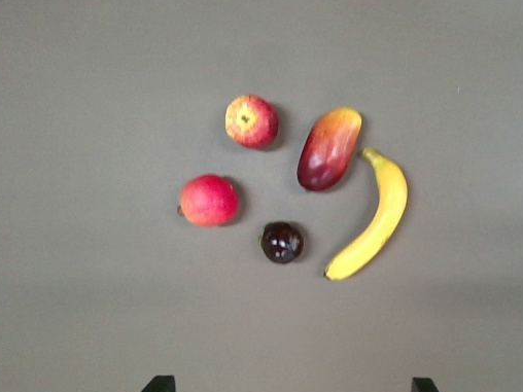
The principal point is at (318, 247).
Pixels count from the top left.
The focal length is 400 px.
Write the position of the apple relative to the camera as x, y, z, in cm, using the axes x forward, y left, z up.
(52.2, 8.7, 16.4)

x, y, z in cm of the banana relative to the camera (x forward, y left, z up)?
(53.8, -8.1, 3.8)

